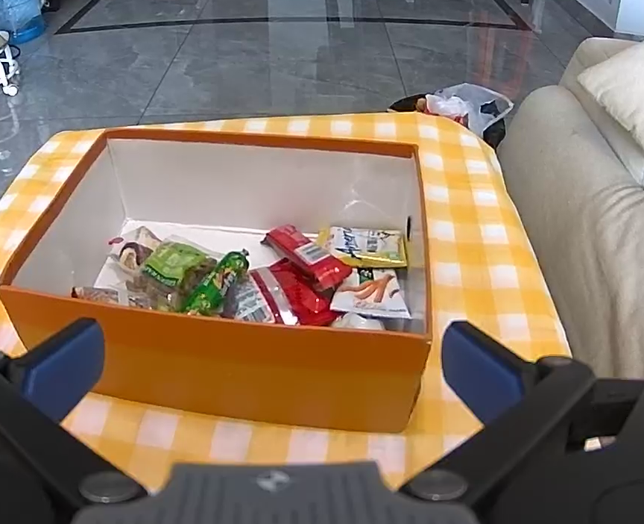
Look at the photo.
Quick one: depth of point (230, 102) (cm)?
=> 161.8 cm
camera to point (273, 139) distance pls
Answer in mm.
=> 487 mm
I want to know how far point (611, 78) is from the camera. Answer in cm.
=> 64.9 cm
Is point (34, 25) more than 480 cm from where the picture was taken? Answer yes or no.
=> No
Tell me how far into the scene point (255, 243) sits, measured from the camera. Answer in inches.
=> 21.7 in
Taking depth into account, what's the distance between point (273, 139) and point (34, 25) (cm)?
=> 220.2 cm
